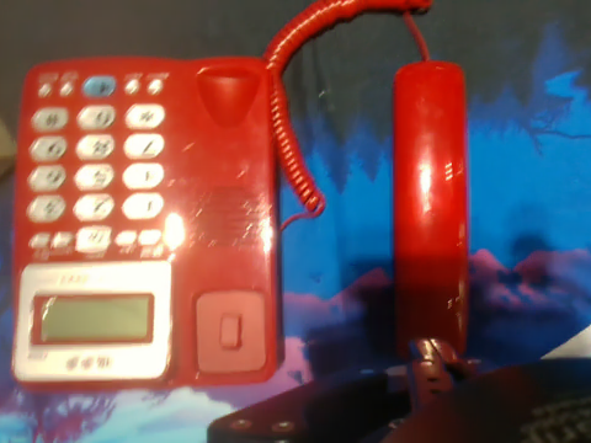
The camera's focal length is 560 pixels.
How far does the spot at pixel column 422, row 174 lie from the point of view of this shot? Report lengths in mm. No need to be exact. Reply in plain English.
Depth: 357 mm.

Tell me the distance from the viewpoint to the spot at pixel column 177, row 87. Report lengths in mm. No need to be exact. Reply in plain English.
364 mm, roughly.

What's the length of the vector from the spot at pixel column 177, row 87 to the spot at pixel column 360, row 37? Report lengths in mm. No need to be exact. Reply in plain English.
127 mm

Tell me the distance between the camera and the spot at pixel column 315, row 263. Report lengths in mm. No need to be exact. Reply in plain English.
The spot at pixel column 315, row 263 sits about 395 mm away.

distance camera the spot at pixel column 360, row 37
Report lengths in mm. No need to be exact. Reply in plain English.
Roughly 380 mm.

